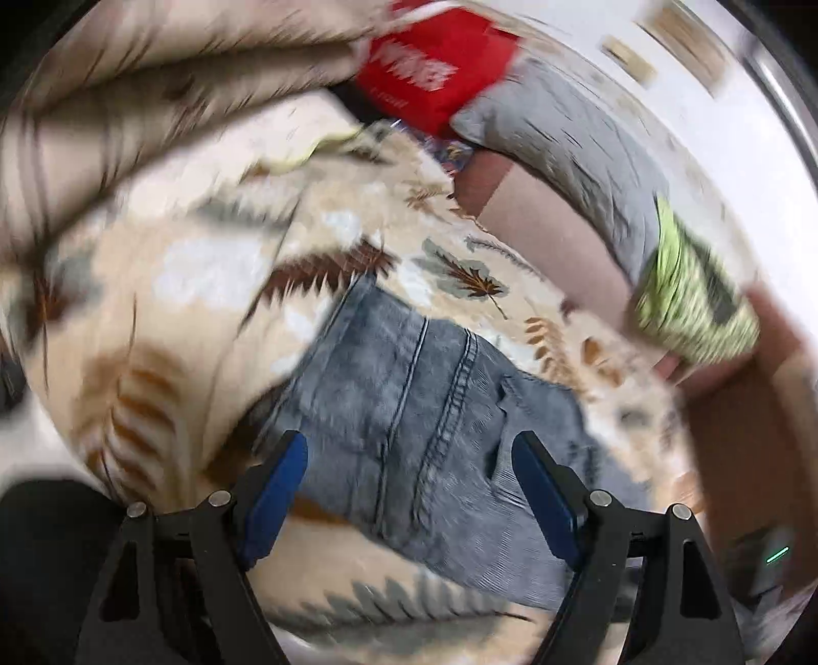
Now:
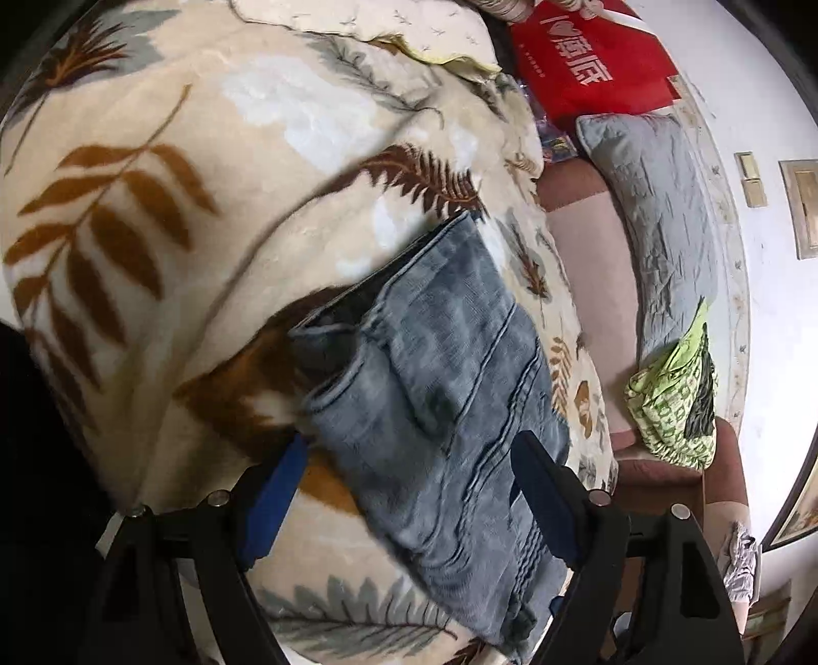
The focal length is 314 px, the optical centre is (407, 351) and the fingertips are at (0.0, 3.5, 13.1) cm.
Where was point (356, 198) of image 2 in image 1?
[262, 322]
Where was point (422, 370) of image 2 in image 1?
[346, 410]
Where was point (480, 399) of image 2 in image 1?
[410, 410]
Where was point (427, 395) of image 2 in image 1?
[356, 425]
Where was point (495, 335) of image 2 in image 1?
[411, 356]
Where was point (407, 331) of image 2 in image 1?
[323, 391]
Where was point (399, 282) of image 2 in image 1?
[312, 360]
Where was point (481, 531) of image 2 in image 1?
[461, 509]
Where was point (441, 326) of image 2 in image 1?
[353, 374]
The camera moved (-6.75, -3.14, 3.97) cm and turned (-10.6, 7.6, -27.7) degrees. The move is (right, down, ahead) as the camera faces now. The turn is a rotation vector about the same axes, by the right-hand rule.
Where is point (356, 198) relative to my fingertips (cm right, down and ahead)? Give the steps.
Same point in image 1: (262, 322)
Lens distortion: too large to triangulate
Depth ≈ 12.8 cm
Right of the camera ≈ -2.3 cm
Down from the camera ≈ -6.9 cm
From the fingertips = (right, down, depth) - fingertips = (-2.3, -6.9, 12.8) - (0.0, 3.5, 13.1) = (-2.3, -10.4, -0.3) cm
Is that point where the fingertips would close? no
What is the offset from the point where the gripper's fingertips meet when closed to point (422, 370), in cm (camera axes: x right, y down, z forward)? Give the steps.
Same point in image 1: (346, 410)
Lens distortion: small
Without the rotation = (346, 410) rotated by (10.6, -7.6, 27.7) degrees = (296, 308)
Shift in x = 296 - 422 = -126 px
Pixels from centre = 296 - 407 = -111 px
Depth = (focal length · move right - pixels from centre · move ahead) / shift = (314 · (-6.75) - (-111) · 3.97) / (-126) = (-2119.5 - (-440.67)) / (-126) = -1678.83 / (-126) = 13.3 cm
Right of the camera = (x - centre x) · depth / focal length = (422 - 407) · 13.3 / 314 = 0.6 cm
Down from the camera = (y - centre y) · depth / focal length = (370 - 351) · 13.3 / 314 = 0.8 cm
From the fingertips = (right, down, depth) - fingertips = (0.6, 0.8, 13.3) - (0.0, 3.5, 13.1) = (0.6, -2.7, 0.2) cm
Is that point where the fingertips would close? no
